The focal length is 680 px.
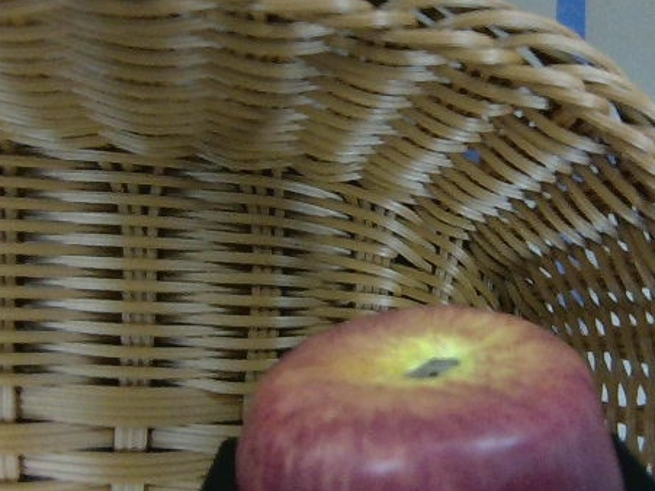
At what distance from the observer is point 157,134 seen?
0.176 metres

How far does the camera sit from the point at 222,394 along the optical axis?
19.6 centimetres

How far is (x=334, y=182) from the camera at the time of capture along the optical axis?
19.5cm

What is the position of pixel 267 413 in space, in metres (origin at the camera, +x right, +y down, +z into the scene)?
(-0.012, 0.033, 0.137)

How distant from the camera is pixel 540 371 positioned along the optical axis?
136 mm

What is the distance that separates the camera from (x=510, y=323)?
149 mm

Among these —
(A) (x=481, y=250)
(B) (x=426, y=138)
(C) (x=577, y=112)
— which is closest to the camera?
(C) (x=577, y=112)

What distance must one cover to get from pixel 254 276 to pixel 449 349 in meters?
0.070

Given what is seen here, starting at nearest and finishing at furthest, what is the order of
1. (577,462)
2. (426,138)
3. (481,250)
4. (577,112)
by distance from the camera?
(577,462) → (577,112) → (426,138) → (481,250)

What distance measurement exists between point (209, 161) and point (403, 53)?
0.070 meters

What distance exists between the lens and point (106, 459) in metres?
0.191

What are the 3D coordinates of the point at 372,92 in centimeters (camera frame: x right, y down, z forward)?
(1.1, -3.6, 15.6)

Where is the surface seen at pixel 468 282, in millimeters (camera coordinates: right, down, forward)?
(44, 11, 207)

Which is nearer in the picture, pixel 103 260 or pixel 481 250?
pixel 103 260

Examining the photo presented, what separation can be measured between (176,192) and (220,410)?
63mm

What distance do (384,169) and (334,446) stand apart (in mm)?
87

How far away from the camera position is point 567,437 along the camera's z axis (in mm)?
126

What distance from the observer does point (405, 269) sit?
0.203 metres

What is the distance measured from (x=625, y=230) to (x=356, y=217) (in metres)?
0.074

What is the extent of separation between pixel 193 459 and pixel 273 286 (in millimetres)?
54

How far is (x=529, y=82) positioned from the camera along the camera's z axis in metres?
0.143

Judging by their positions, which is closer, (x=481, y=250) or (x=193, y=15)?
(x=193, y=15)

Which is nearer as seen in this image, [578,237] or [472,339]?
[472,339]
